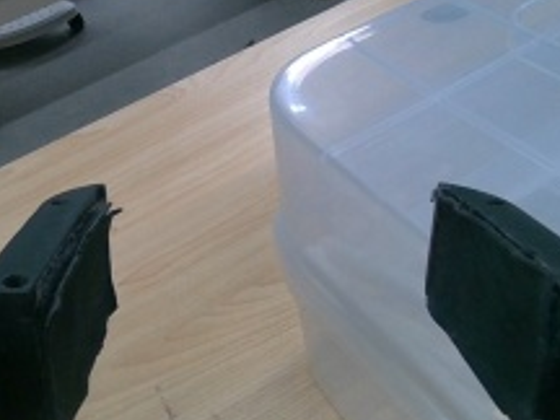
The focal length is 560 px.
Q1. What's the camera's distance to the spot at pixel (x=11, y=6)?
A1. Maybe 123.1 cm.

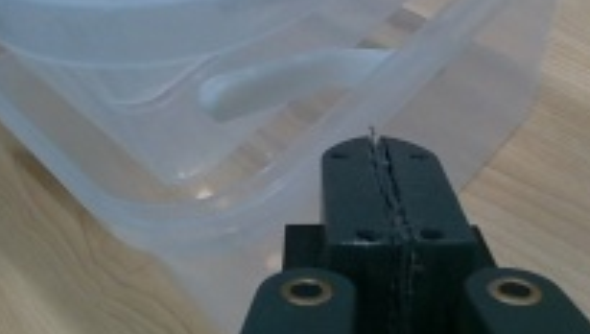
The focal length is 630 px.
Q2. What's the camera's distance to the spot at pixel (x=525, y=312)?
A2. Maybe 6.8 cm.

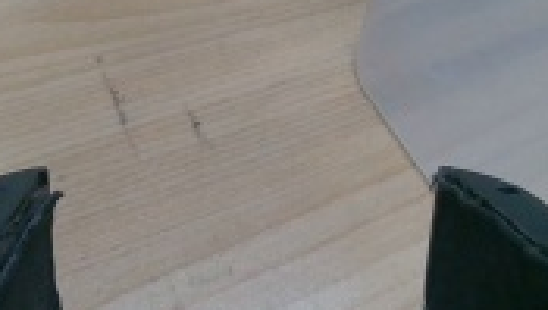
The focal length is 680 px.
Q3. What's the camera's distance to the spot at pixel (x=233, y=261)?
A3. Maybe 19.1 cm.

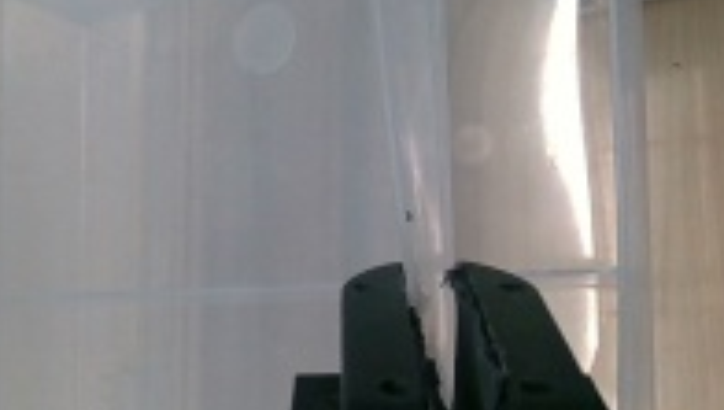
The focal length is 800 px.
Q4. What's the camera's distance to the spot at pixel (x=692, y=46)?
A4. Maybe 26.4 cm.

